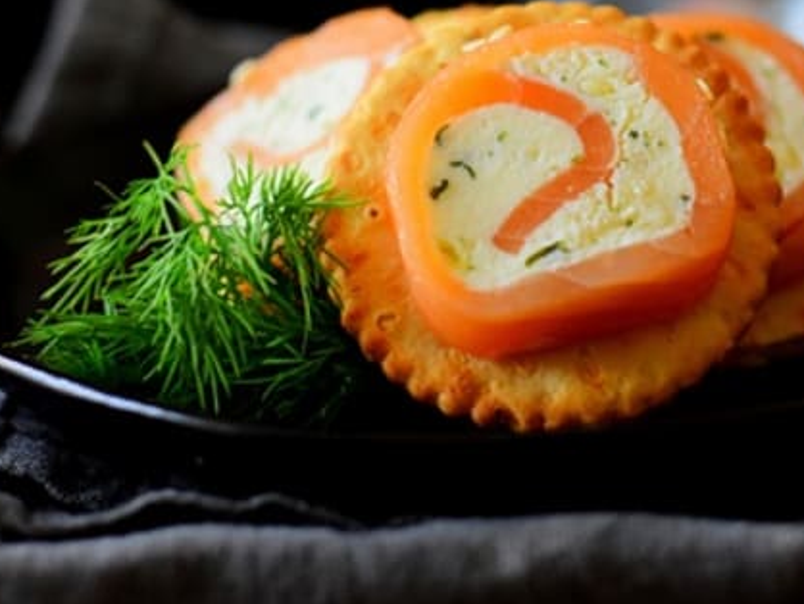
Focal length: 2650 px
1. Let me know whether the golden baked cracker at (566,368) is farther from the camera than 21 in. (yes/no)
No.
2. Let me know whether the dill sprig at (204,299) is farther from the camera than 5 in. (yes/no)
Yes.
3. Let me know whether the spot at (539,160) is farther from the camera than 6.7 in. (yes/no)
Yes.
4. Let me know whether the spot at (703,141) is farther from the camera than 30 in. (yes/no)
No.
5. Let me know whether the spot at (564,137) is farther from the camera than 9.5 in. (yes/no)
Yes.
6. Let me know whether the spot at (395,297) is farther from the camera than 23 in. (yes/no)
No.
